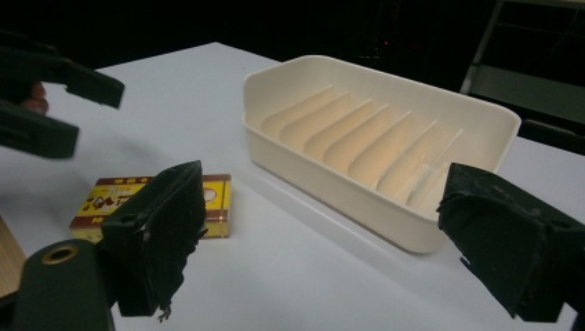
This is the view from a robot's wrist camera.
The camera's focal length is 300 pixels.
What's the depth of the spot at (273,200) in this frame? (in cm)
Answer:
Maybe 29.4 centimeters.
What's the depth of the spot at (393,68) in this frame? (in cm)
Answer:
Maybe 208.5 centimeters.
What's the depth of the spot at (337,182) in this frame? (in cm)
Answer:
Maybe 25.4 centimeters.
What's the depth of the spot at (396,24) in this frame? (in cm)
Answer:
Maybe 195.0 centimeters.
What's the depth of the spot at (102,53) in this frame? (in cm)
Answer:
Maybe 111.2 centimeters.
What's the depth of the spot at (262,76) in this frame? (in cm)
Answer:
Maybe 32.0 centimeters.
